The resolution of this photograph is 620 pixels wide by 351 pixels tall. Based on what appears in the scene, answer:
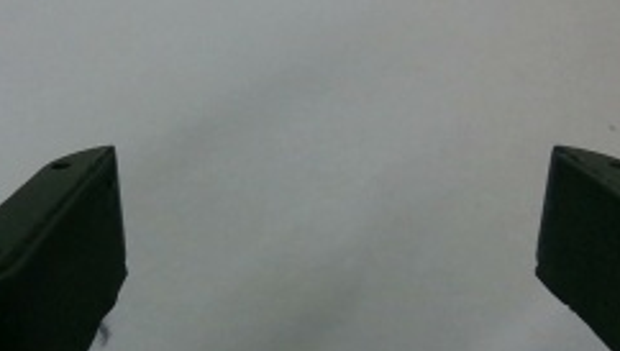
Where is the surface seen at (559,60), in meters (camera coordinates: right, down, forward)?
(0.087, -0.040, 0.195)

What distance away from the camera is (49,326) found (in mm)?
72

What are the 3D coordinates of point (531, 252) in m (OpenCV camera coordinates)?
(0.063, 0.022, 0.162)

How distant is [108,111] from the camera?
19.1 centimetres

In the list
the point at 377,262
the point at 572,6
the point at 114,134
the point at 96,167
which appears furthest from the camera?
the point at 572,6

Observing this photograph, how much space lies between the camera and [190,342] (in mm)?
154

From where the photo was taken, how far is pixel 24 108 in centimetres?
19.3

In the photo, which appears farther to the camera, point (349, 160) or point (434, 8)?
point (434, 8)

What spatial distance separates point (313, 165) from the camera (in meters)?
0.18

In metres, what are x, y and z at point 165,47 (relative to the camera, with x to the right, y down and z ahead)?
(-0.054, -0.048, 0.203)

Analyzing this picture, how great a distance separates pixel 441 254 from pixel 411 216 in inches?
0.56

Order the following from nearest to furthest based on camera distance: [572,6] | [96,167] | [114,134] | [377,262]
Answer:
[96,167]
[377,262]
[114,134]
[572,6]

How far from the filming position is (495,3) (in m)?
0.21

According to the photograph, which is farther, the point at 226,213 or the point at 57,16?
the point at 57,16

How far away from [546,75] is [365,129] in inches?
2.62

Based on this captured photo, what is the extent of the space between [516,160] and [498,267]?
3.7 centimetres

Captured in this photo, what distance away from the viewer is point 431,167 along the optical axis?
0.18 m

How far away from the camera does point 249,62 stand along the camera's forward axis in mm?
198

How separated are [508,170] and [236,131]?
0.09 meters

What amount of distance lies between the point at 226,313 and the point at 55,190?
0.283ft

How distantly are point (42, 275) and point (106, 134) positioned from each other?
125 millimetres

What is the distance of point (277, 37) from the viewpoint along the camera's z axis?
0.20m

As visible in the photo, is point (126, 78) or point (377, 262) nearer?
point (377, 262)
